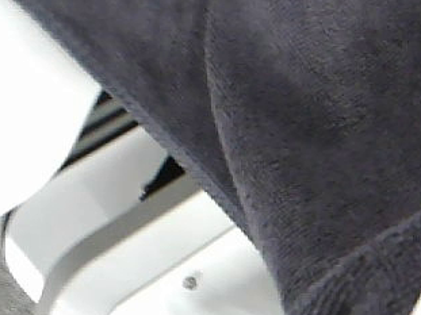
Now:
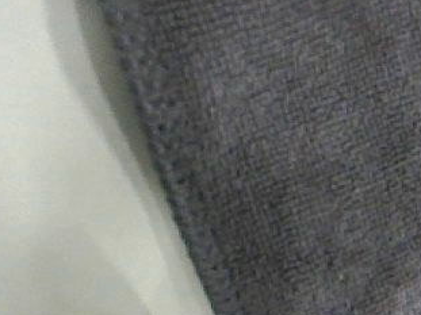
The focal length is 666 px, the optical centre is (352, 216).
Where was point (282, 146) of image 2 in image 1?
out of view
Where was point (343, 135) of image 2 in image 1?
out of view
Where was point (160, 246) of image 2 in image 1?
out of view
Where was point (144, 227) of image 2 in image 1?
out of view
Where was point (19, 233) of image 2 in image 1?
out of view
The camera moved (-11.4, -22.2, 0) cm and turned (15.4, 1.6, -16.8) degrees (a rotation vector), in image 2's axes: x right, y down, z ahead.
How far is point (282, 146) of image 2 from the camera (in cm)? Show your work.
In image 1: out of view, so can't triangulate
Depth by eye: about 12.3 cm
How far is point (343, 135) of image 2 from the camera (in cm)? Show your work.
In image 1: out of view, so can't triangulate
Depth by eye: about 12.8 cm
